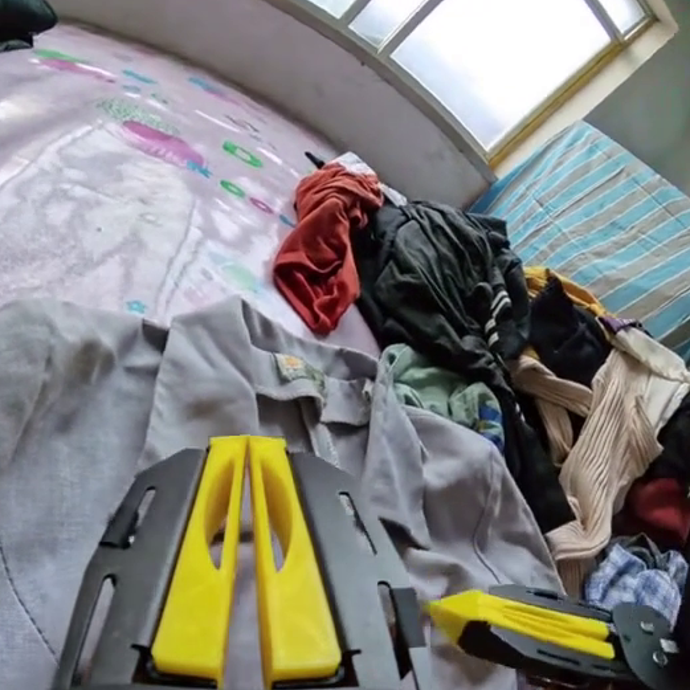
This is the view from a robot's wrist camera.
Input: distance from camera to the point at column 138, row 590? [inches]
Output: 2.1 inches
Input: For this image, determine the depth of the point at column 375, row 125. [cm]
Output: 198.4 centimetres
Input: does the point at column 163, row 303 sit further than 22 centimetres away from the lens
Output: Yes
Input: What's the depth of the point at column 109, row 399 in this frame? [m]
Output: 0.207 metres
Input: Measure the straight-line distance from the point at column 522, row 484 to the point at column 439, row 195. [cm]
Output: 206.5 centimetres
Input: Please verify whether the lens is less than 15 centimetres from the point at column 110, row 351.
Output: No
